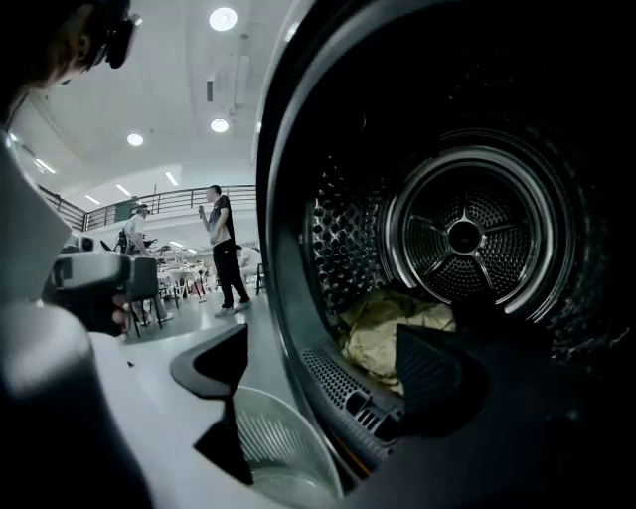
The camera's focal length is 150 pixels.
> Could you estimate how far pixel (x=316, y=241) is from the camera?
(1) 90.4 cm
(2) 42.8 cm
(2)
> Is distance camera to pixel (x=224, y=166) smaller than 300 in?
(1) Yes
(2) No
(1)
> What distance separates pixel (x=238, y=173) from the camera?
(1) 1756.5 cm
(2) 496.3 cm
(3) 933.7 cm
(2)
